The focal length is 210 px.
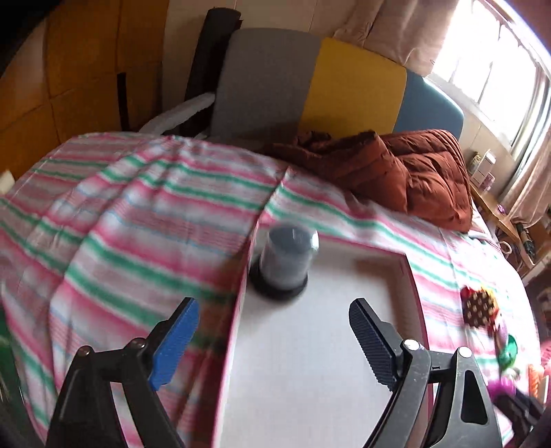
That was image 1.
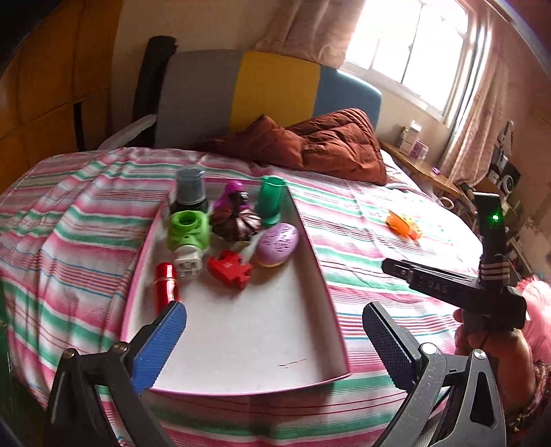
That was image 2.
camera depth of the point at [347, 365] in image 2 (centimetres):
15.0
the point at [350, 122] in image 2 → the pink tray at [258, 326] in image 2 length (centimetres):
71.2
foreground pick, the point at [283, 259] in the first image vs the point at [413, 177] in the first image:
point at [283, 259] in the first image
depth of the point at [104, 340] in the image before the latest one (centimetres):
13.5
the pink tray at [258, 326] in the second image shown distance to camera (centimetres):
19.4
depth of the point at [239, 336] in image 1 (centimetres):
16.7
